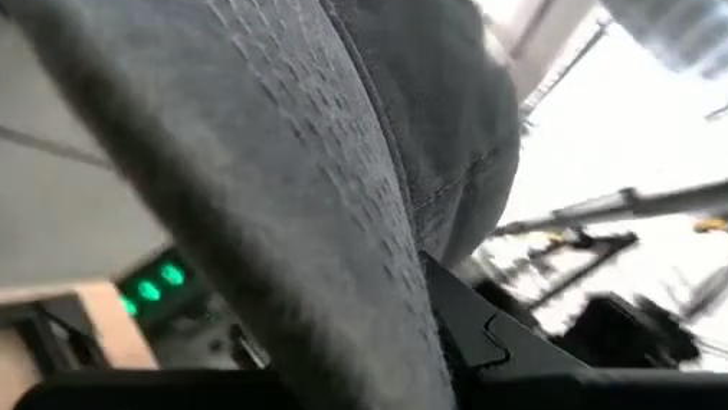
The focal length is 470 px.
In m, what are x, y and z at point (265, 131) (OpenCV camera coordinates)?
(-0.013, -0.010, 0.061)

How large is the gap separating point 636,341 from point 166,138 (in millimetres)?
383

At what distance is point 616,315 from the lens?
1.156 ft

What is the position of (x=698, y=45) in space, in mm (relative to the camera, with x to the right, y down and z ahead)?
(1523, -728, 2098)

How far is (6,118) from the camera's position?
2228 mm

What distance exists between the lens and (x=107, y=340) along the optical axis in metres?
0.568

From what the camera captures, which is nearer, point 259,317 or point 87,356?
point 259,317

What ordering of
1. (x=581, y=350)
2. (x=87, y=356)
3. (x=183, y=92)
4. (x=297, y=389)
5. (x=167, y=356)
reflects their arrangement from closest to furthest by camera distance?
(x=297, y=389)
(x=183, y=92)
(x=581, y=350)
(x=87, y=356)
(x=167, y=356)

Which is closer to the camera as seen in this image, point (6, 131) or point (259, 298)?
point (259, 298)

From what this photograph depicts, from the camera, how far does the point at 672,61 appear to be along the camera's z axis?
7.236 ft

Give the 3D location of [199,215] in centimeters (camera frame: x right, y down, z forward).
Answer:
(-1.8, 0.1, 5.1)

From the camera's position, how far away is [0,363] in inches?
16.92

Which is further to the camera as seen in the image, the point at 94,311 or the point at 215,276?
the point at 94,311

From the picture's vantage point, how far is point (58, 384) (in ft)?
0.111

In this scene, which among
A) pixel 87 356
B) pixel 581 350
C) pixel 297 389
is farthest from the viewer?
pixel 87 356

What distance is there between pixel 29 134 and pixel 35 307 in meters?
2.350

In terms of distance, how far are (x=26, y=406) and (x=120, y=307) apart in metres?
0.692

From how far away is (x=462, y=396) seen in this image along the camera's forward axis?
62 millimetres

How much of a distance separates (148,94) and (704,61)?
105.02 inches

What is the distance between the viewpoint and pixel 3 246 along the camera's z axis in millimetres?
1734

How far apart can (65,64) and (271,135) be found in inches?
0.95

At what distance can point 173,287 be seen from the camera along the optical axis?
1.847 m

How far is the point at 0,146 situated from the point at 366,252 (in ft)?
8.572
